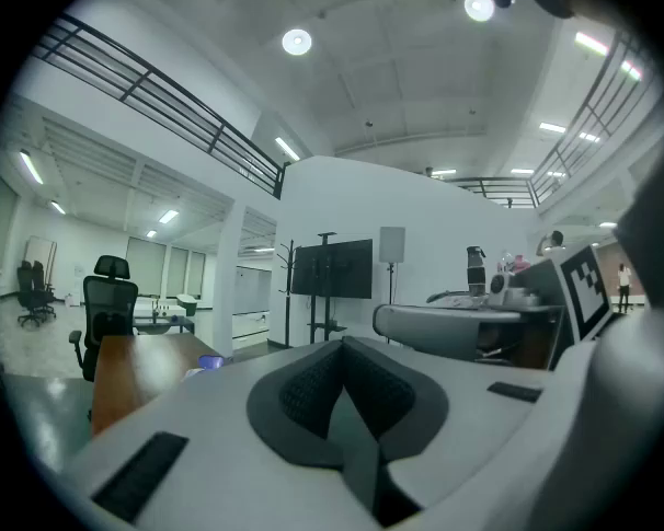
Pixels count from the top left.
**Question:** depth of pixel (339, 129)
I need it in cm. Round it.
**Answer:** about 462cm

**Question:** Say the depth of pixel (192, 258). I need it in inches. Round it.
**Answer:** about 213in

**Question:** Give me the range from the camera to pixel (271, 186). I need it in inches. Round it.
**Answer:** about 120in

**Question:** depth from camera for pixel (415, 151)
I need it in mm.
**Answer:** about 4947mm

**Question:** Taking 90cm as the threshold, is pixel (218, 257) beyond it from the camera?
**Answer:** yes

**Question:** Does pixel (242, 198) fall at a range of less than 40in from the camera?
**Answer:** no

